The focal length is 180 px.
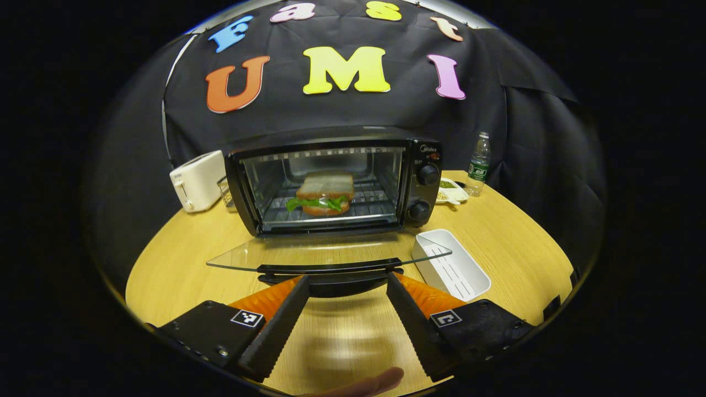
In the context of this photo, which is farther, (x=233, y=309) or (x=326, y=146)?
(x=326, y=146)

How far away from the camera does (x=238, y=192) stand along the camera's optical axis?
234 mm

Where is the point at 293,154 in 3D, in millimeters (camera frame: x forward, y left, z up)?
(215, 75, 71)

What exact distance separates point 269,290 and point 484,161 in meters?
0.509

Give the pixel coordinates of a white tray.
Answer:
(455, 264)

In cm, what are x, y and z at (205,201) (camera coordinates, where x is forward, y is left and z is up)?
(38.0, 42.0, 0.1)

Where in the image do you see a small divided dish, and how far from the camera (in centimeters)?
(452,190), 41.1 centimeters

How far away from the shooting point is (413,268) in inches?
9.49

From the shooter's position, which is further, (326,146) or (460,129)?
(460,129)

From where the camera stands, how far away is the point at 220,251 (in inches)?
10.35

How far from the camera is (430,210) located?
0.269 m

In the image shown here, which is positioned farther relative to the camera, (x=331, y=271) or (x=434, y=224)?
(x=434, y=224)

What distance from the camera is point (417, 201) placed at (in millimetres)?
262

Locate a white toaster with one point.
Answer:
(197, 181)

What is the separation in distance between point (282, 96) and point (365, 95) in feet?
0.994

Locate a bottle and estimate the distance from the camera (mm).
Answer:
[479, 164], 358 mm

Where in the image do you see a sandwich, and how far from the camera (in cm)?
[322,193], 28.6 cm

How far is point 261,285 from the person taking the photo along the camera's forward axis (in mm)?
209

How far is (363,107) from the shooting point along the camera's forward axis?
0.558 meters

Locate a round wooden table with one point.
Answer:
(176, 264)

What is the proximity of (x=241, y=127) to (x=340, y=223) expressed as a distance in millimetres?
590

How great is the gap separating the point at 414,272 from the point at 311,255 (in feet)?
0.543

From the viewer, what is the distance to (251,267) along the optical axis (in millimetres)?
240
